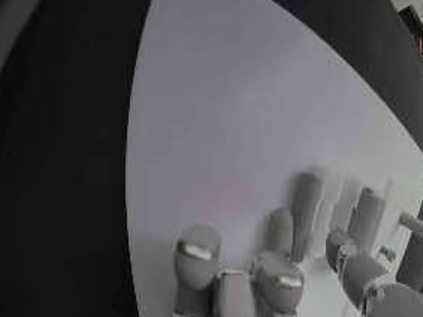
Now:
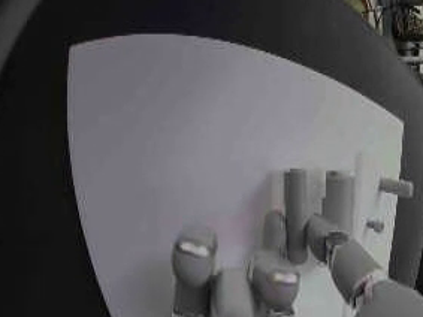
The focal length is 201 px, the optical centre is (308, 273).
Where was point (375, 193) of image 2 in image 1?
[395, 224]
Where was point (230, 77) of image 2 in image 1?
[299, 60]
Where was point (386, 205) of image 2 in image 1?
[400, 239]
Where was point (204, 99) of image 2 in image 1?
[270, 69]
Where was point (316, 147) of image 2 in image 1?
[355, 159]
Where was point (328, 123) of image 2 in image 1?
[370, 141]
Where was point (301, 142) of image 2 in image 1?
[343, 149]
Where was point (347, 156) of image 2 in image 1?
[378, 180]
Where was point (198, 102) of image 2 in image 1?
[264, 69]
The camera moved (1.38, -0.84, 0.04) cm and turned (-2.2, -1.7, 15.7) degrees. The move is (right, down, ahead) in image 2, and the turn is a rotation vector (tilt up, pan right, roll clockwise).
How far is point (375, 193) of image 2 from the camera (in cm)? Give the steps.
Same point in image 1: (395, 224)
Lens distortion: too large to triangulate
Depth ~ 24.1 cm
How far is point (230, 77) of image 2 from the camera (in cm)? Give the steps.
Same point in image 1: (299, 60)
Lens distortion: too large to triangulate
Depth ~ 8.6 cm
